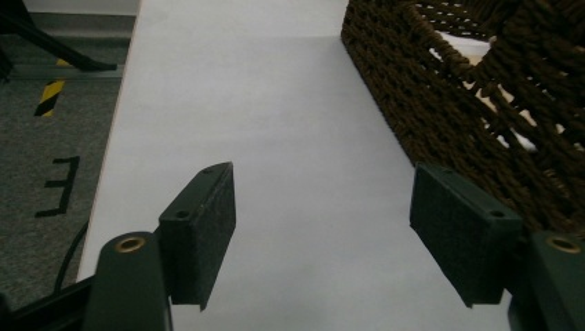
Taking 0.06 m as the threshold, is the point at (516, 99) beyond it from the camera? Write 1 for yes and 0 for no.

1

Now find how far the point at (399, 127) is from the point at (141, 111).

That's roughly 0.183 m.

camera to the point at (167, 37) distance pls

Its depth is about 0.269 m.

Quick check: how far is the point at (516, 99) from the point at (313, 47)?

They're about 0.192 m apart.

